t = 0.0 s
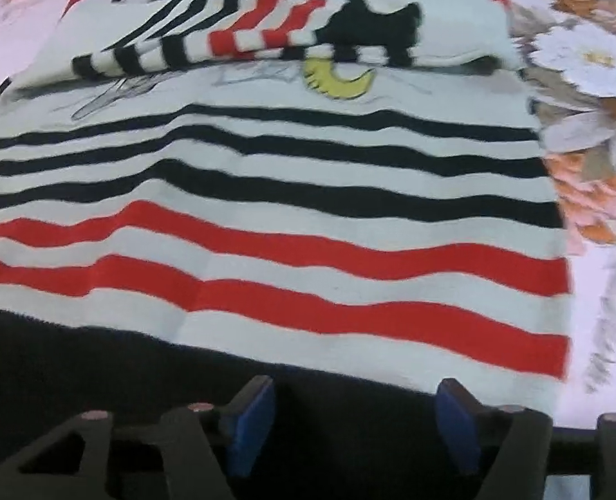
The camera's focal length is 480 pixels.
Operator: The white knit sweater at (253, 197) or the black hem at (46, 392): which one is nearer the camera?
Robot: the black hem
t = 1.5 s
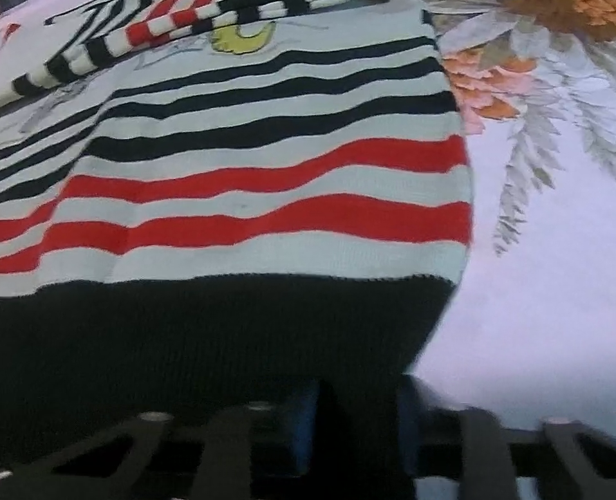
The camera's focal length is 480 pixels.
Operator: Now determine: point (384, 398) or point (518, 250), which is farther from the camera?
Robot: point (518, 250)
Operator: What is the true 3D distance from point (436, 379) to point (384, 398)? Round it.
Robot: ~2 centimetres
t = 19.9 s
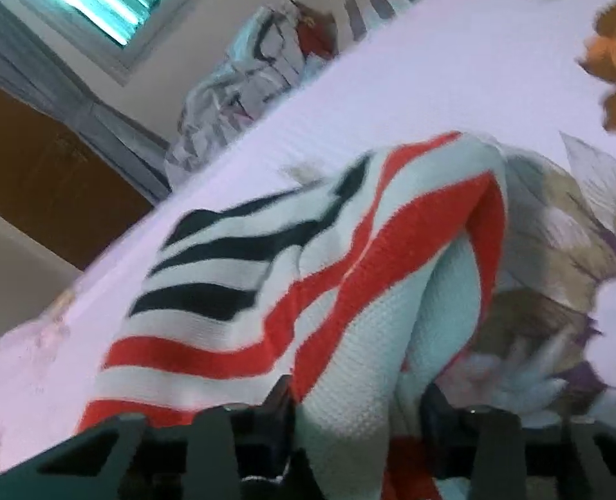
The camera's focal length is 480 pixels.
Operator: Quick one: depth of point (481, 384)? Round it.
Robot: ~17 centimetres
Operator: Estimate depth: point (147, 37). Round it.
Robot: ~176 centimetres
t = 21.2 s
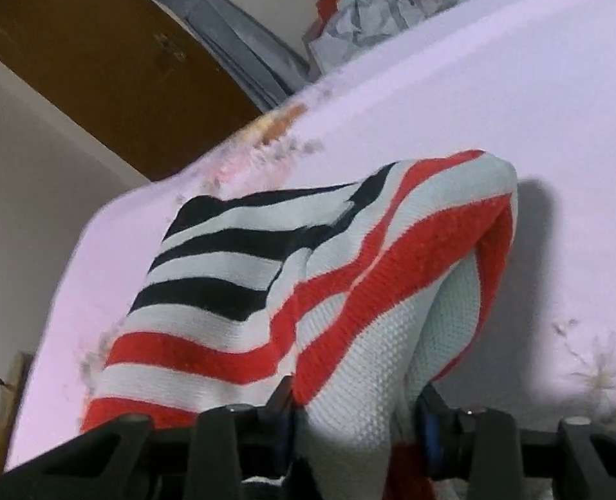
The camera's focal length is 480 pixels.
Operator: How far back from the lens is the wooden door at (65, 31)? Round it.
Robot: ~183 centimetres
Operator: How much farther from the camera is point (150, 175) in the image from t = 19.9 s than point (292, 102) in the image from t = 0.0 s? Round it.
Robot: 167 centimetres
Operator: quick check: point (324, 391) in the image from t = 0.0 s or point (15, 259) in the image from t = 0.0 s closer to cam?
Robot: point (324, 391) in the image from t = 0.0 s
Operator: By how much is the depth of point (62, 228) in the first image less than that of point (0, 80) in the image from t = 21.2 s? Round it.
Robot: 180 centimetres
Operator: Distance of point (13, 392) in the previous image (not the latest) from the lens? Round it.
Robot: ~69 centimetres
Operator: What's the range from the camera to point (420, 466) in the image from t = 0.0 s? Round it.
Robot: ~15 centimetres
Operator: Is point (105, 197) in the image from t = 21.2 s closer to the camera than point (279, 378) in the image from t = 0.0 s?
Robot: nope
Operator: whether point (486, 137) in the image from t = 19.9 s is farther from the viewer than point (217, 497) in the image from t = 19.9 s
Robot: yep
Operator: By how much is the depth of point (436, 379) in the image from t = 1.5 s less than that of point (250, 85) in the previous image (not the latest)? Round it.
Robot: 117 centimetres
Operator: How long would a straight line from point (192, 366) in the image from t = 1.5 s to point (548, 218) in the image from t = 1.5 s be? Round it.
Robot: ~15 centimetres
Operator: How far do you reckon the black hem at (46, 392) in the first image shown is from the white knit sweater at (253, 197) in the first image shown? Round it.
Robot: ~14 centimetres
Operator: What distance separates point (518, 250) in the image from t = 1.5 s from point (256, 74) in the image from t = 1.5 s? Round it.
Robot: ~20 centimetres
